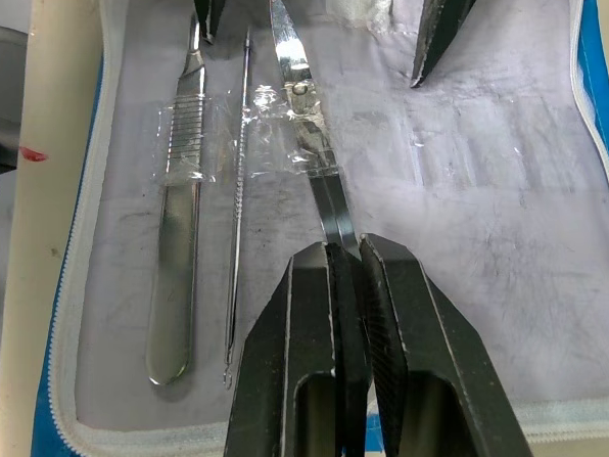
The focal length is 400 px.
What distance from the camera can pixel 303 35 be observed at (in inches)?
5.37

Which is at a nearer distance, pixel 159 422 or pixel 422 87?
pixel 159 422

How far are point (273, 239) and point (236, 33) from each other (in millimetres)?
76

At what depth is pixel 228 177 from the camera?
4.71 inches

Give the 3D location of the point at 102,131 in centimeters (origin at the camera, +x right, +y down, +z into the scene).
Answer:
(-6.5, -3.1, 12.8)

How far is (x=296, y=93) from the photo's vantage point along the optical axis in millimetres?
127

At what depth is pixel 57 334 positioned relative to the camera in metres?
0.11

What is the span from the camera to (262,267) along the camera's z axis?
0.365 feet

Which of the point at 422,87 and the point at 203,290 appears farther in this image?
the point at 422,87

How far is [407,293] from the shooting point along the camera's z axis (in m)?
0.07

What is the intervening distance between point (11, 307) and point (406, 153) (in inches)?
4.92

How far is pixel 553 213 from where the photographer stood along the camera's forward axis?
122 millimetres

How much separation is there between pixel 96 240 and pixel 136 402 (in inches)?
1.84

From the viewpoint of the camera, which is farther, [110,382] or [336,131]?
[336,131]

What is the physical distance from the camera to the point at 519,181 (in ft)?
0.41

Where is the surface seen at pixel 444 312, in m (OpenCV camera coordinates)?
(0.024, 0.014, 0.067)

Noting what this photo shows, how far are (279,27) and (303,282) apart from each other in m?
0.10
